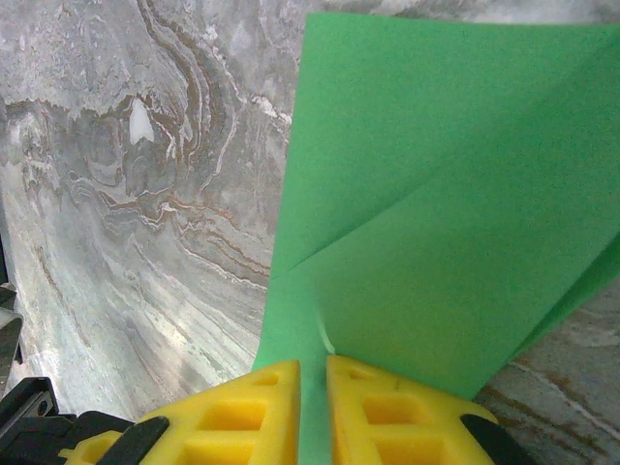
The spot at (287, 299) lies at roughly 10.1 cm from the camera.
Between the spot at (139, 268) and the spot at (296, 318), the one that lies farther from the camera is the spot at (139, 268).
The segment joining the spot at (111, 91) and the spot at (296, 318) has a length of 13.7 cm.
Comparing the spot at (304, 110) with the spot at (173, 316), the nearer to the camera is the spot at (304, 110).
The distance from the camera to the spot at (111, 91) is 16.5 cm.
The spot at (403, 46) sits 6.9 cm from the camera.
